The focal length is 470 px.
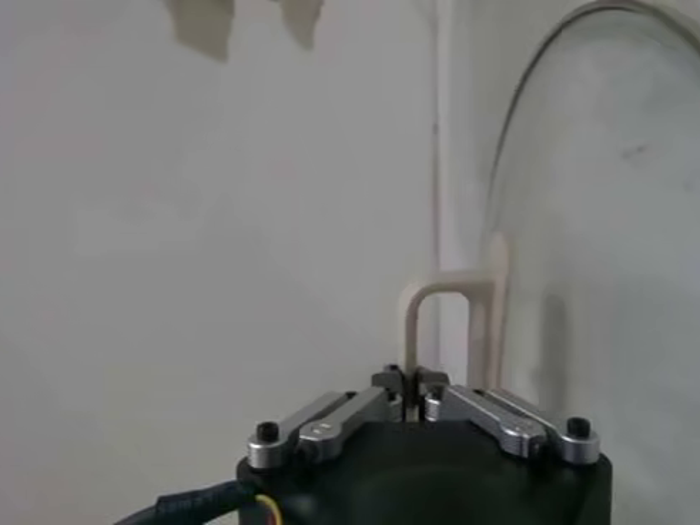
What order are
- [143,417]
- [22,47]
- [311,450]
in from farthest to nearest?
[143,417]
[22,47]
[311,450]

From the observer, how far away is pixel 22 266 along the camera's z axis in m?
0.667

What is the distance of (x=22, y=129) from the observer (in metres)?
0.631

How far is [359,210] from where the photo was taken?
626mm

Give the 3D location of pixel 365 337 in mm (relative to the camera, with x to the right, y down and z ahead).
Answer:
(23, 105, 659)

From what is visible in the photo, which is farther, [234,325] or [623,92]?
[234,325]

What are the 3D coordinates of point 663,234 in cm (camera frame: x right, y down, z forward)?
(9.7, -0.9, 13.7)

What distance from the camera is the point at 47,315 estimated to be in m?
0.680

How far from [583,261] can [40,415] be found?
790 mm

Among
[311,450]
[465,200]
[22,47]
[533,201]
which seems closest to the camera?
[311,450]

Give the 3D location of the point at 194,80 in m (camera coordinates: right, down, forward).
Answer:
(-0.195, -0.230, 0.607)

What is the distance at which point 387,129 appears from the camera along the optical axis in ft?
1.983

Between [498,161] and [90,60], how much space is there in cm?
55.2

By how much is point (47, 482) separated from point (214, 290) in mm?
408

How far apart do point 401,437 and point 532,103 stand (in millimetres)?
183

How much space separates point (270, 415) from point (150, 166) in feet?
1.253

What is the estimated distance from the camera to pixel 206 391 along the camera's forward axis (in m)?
0.689

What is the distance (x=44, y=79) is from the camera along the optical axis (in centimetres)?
61.7

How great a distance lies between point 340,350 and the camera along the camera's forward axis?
26.18 inches

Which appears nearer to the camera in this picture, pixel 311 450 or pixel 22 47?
pixel 311 450

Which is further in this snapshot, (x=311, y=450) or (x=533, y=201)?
(x=533, y=201)

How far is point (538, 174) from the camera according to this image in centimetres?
24.0

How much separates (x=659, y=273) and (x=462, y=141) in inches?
12.88
